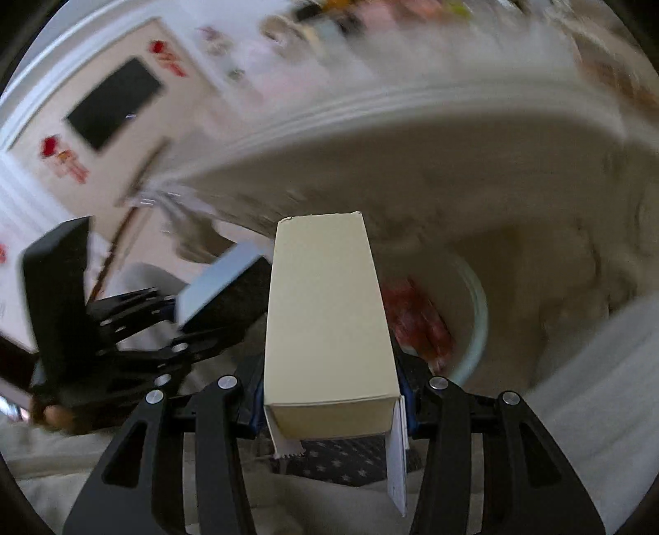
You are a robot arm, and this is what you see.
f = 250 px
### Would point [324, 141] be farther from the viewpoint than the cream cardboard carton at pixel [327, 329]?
yes

